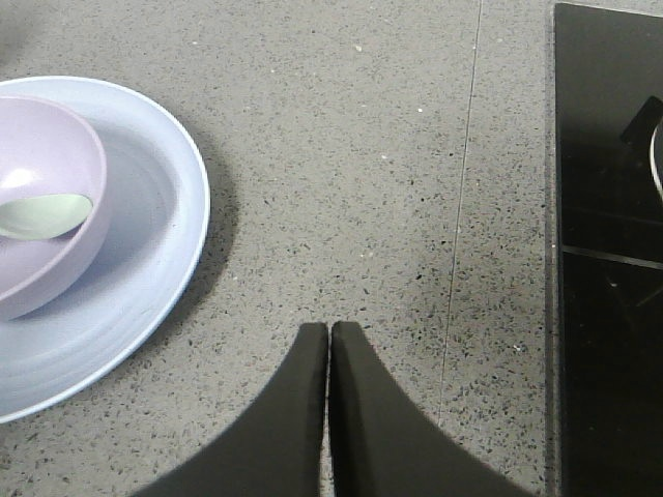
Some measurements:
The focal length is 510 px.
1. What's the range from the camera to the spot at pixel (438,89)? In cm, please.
I'd estimate 38.9 centimeters.
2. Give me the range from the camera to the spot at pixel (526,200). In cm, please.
Looks like 33.6 centimeters.
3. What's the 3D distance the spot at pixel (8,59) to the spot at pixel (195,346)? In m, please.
Best guess: 0.284 meters.
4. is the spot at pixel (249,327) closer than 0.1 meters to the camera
No
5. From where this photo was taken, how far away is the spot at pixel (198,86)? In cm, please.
Roughly 38.4 centimeters from the viewpoint.
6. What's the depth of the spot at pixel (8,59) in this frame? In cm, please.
Somewhere near 39.2 centimeters.
